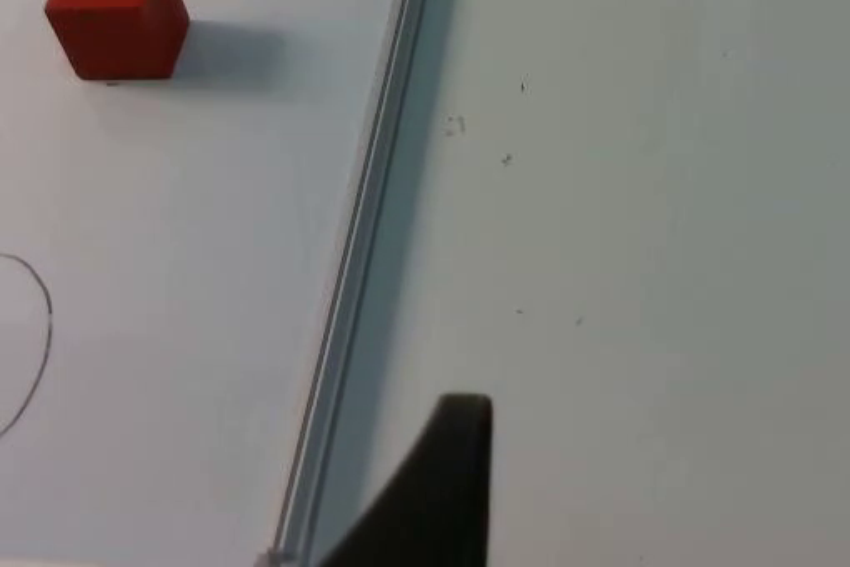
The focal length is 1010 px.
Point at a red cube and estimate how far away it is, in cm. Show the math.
Pixel: (115, 15)
Opposite edges: (47, 16), (187, 13)
Size in pixels = √((187 − 47)² + (16 − 13)²) = 140 px
Actual size ≈ 7.1 cm
Depth = focal length × actual size ÷ size in pixels = 1010 × 7.1 ÷ 140 = 51.2 cm
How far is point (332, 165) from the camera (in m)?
0.51
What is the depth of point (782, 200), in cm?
49.0
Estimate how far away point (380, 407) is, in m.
0.43
